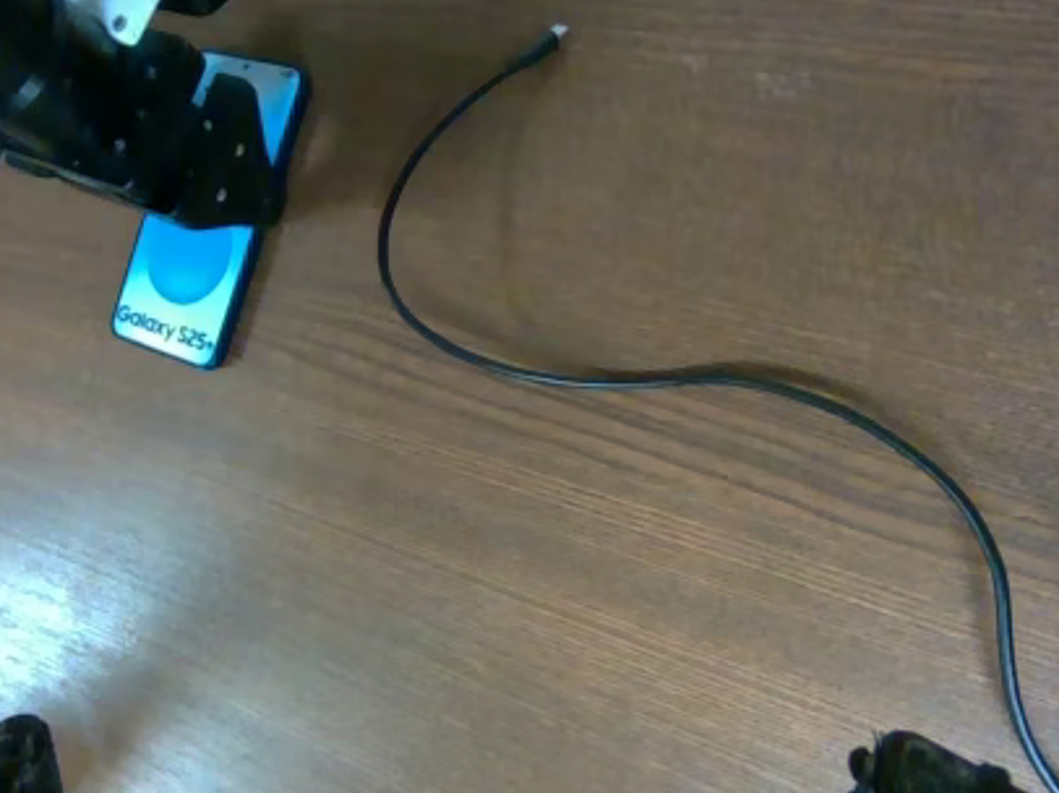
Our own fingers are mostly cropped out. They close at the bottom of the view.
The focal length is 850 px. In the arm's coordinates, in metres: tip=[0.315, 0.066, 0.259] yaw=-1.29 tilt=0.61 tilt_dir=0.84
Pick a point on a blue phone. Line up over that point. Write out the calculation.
Blue phone: pixel (191, 264)
Spot straight below the gripper: (700, 591)
Offset right in the image ≈ -0.248 m
Offset up in the image ≈ 0.157 m
Image right, in the arm's axes = (cos(yaw), sin(yaw)) = (cos(-1.29), sin(-1.29)) = (0.277, -0.961)
Image up, in the arm's axes = (-sin(yaw), cos(yaw)) = (0.961, 0.277)
Move = offset right × image right + offset up × image up = -0.248 × (0.277, -0.961) + 0.157 × (0.961, 0.277) = (0.082, 0.282) m
New position = tip + move = (0.315, 0.066) + (0.082, 0.282) = (0.397, 0.348) m
Length of the move = √(0.082² + 0.282²) = 0.294 m
Lined up already (within 0.02 m)? 0.294 ≥ 0.02, so no
